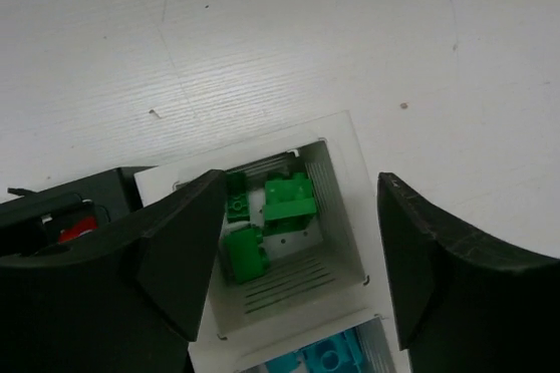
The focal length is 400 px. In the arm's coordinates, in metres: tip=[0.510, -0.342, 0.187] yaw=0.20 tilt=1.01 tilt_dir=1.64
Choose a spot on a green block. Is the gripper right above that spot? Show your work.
Green block: pixel (248, 258)
Spot straight below the gripper: (271, 179)
Offset right in the picture ≈ -0.014 m
Offset up in the picture ≈ -0.051 m
Picture right, in the arm's axes = (cos(yaw), sin(yaw)) = (cos(0.20), sin(0.20)) = (0.980, 0.199)
Picture up, in the arm's axes = (-sin(yaw), cos(yaw)) = (-0.199, 0.980)
Move = offset right × picture right + offset up × picture up = -0.014 × (0.980, 0.199) + (-0.051) × (-0.199, 0.980) = (-0.004, -0.053) m
New position = tip + move = (0.510, -0.342) + (-0.004, -0.053) = (0.506, -0.395) m
Length of the move = √((-0.004)² + (-0.053)²) = 0.053 m
Lined up (within 0.02 m)? 0.053 ≥ 0.02, so no
